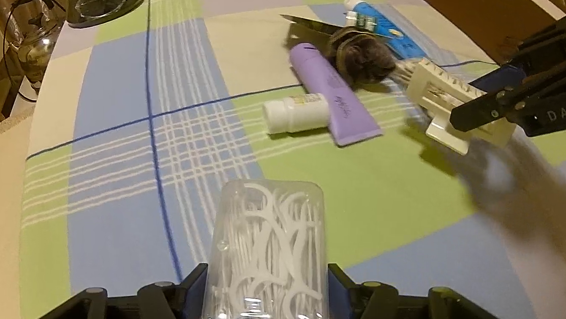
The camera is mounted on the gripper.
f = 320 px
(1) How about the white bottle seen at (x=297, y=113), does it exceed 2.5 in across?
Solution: No
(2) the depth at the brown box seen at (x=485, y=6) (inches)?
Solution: 12 in
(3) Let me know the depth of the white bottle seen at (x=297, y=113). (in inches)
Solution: 9 in
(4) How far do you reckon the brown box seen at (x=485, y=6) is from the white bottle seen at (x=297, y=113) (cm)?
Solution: 36 cm
